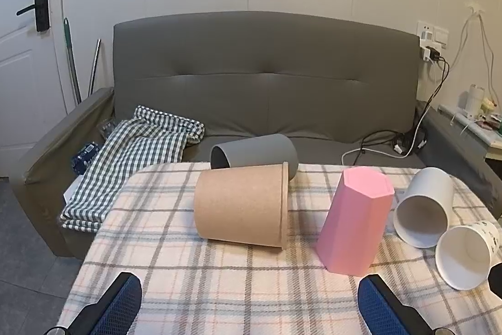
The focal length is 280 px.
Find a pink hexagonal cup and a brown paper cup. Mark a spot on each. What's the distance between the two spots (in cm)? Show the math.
Pink hexagonal cup: at (351, 232), depth ≈ 24.1 cm
Brown paper cup: at (240, 205), depth ≈ 25.6 cm
Offset in the image plane ≈ 10.4 cm
Depth offset = 25.6 − 24.1 = 1.5 cm
Straight-line distance = √(offset in the image plane² + depth offset²) = √(10.4² + 1.5²) = 10.5 cm
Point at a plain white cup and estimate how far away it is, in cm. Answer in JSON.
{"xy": [423, 212], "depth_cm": 33.0}
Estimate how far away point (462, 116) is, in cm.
91.2
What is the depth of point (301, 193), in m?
0.38
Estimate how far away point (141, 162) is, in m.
0.74
